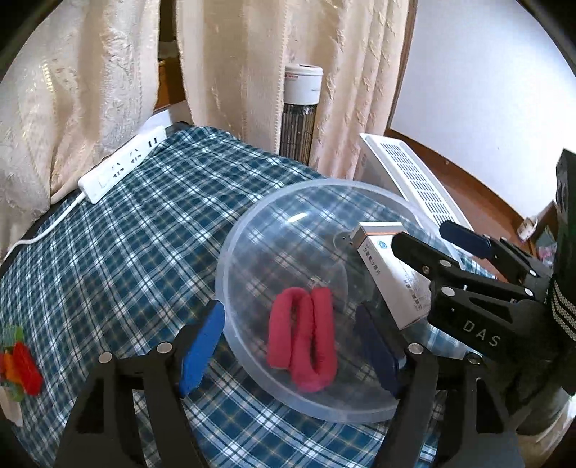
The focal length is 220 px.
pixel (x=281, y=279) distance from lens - 0.20m
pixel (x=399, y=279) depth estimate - 0.16m
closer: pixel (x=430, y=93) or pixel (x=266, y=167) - pixel (x=266, y=167)
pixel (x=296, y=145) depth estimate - 0.58m
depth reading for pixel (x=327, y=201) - 0.26m
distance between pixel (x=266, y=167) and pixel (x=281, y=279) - 0.17m
